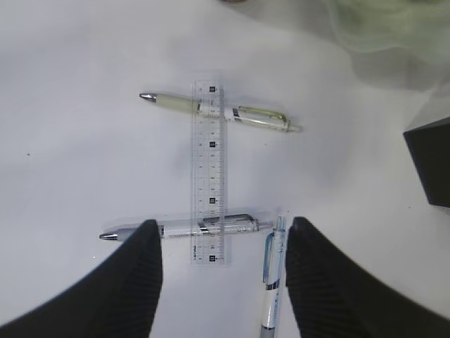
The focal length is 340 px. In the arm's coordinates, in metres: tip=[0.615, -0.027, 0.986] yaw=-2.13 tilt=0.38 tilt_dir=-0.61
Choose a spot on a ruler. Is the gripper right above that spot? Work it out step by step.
Ruler: pixel (208, 120)
Where the gripper would land: (214, 172)
Error right in the picture ≈ -0.006 m
Error up in the picture ≈ 0.048 m
Picture right, in the arm's axes = (cos(yaw), sin(yaw)) = (cos(-2.13), sin(-2.13)) = (-0.531, -0.848)
Picture up, in the arm's axes = (-sin(yaw), cos(yaw)) = (0.848, -0.531)
Move = error right * picture right + error up * picture up = -0.006 * (-0.531, -0.848) + 0.048 * (0.848, -0.531) = (0.044, -0.020) m
Target = tip + move = (0.615, -0.027) + (0.044, -0.020) = (0.659, -0.047) m
Distance to move = sqrt(0.044^2 + (-0.020)^2) = 0.048 m
Lined up (within 0.02 m)? 0.048 >= 0.02, so no
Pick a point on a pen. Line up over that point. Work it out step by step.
Pen: pixel (247, 115)
Where the gripper would land: (214, 172)
Error right in the picture ≈ 0.030 m
Error up in the picture ≈ 0.052 m
Picture right, in the arm's axes = (cos(yaw), sin(yaw)) = (cos(-2.13), sin(-2.13)) = (-0.531, -0.848)
Picture up, in the arm's axes = (-sin(yaw), cos(yaw)) = (0.848, -0.531)
Move = error right * picture right + error up * picture up = 0.030 * (-0.531, -0.848) + 0.052 * (0.848, -0.531) = (0.028, -0.053) m
Target = tip + move = (0.615, -0.027) + (0.028, -0.053) = (0.643, -0.080) m
Distance to move = sqrt(0.028^2 + (-0.053)^2) = 0.060 m
Lined up to begin with (within 0.02 m)? 0.060 >= 0.02, so no
